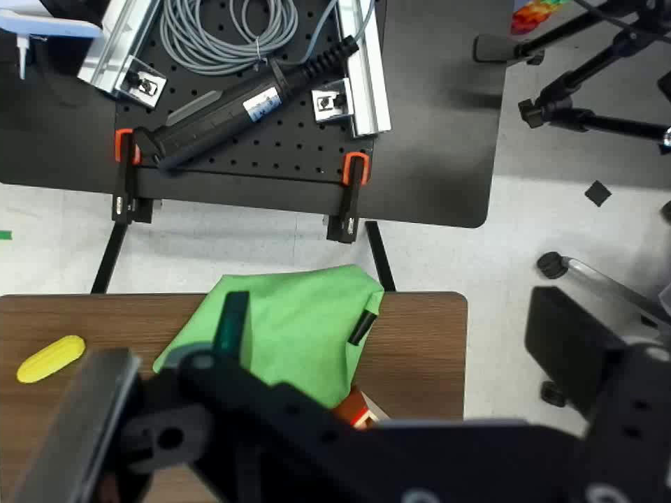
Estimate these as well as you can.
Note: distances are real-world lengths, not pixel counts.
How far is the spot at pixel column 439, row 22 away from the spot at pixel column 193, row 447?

67.7 cm

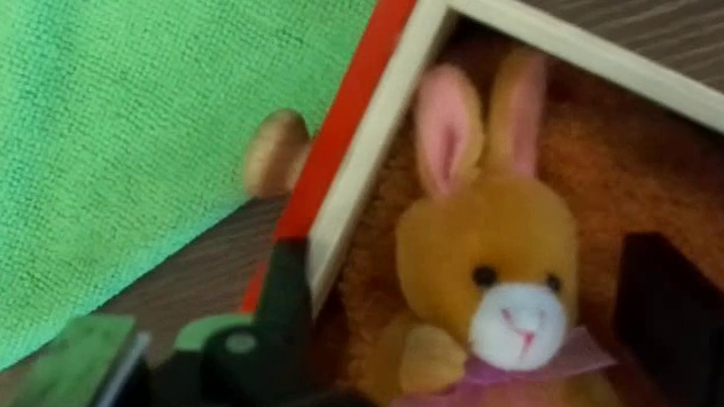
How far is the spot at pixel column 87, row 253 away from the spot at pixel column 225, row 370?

15.2 cm

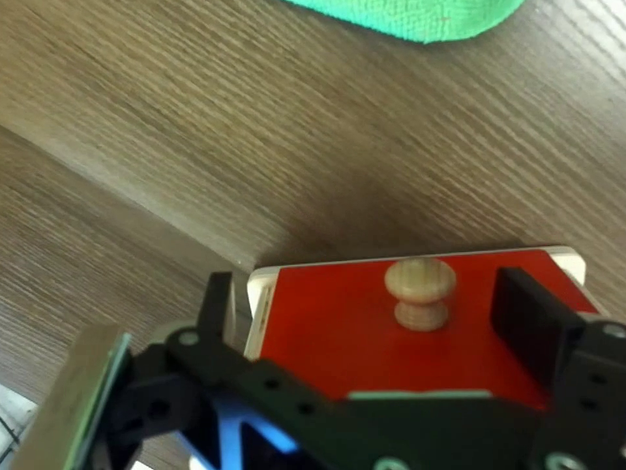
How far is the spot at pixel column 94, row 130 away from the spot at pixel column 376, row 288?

14.4 cm

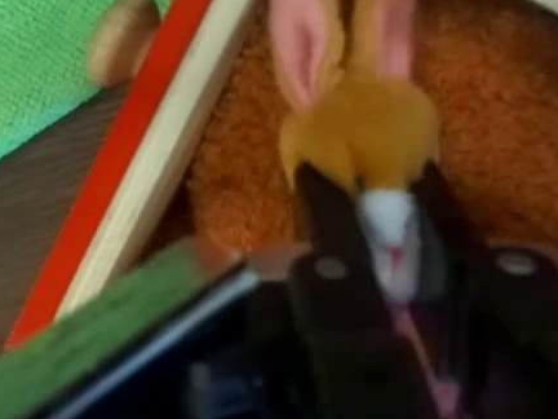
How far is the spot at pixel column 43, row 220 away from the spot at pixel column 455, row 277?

17.1 cm

